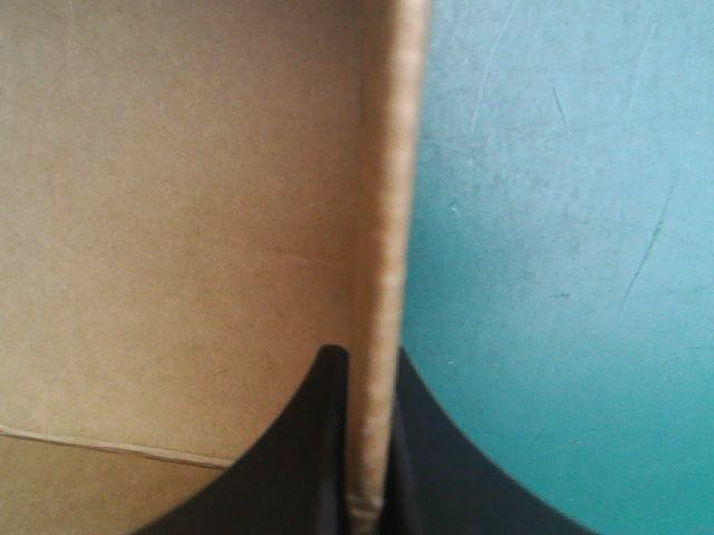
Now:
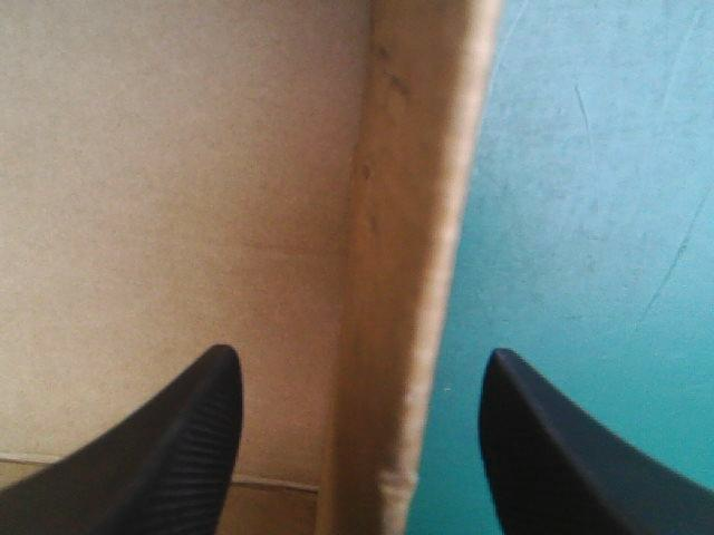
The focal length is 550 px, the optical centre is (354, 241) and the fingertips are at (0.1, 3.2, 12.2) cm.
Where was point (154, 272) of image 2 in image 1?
[183, 273]
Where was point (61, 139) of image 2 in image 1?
[97, 150]
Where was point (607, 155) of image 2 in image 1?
[584, 148]
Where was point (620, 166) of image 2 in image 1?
[597, 157]
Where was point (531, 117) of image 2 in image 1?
[516, 116]
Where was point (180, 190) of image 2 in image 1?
[205, 196]
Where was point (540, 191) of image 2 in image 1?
[527, 179]
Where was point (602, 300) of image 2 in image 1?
[589, 277]
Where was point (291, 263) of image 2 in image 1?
[310, 267]
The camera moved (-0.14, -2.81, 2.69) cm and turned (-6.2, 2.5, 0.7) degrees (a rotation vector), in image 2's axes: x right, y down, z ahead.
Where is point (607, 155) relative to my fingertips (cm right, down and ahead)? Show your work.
In image 1: (584, 148)
Lens distortion: small
Corrected for the turn = (584, 148) rotated by (6.2, -2.5, -0.7) degrees = (560, 85)
Shift in y = 85 − 155 = -70 px
Pixels from centre = 85 − 241 = -156 px
Depth = (focal length × move down − pixels from centre × move ahead) / shift = (550 × (-2.81) − (-156) × 2.69) / (-70) = (-1545.5 − (-419.64)) / (-70) = -1125.86 / (-70) = 16.1 cm
Right of the camera = (x − centre x) × depth / focal length = (607 − 354) × 16.1 / 550 = 7.4 cm
Down from the camera = (y − centre y) × depth / focal length = (155 − 241) × 16.1 / 550 = -2.5 cm
Offset = (right, down, depth) − fingertips = (7.4, -2.5, 16.1) − (0.1, 3.2, 12.2) = (7.3, -5.7, 3.9) cm
Would the fingertips close on that exact spot? no
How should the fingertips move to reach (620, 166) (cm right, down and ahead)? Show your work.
In image 1: (597, 157)
Lens distortion: small
Corrected for the turn = (597, 157) rotated by (6.2, -2.5, -0.7) degrees = (573, 94)
Shift in y = 94 − 166 = -72 px
Pixels from centre = 94 − 241 = -147 px
Depth = (focal length × move down − pixels from centre × move ahead) / shift = (550 × (-2.81) − (-147) × 2.69) / (-72) = (-1545.5 − (-395.43)) / (-72) = -1150.07 / (-72) = 16.0 cm
Right of the camera = (x − centre x) × depth / focal length = (620 − 354) × 16.0 / 550 = 7.7 cm
Down from the camera = (y − centre y) × depth / focal length = (166 − 241) × 16.0 / 550 = -2.2 cm
Offset = (right, down, depth) − fingertips = (7.7, -2.2, 16.0) − (0.1, 3.2, 12.2) = (7.6, -5.4, 3.8) cm
Would the fingertips close on that exact spot? no
